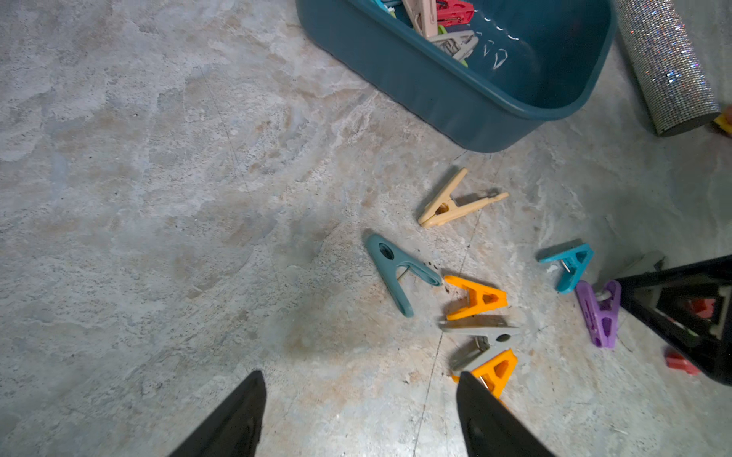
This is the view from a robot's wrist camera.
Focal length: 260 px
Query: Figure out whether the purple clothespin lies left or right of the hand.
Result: Right.
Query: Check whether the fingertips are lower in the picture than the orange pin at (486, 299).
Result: Yes.
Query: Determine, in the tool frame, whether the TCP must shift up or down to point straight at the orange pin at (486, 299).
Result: Down.
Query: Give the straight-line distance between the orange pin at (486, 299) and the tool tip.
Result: 13.5 cm.
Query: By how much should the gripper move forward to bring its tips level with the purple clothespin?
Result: 8.8 cm.
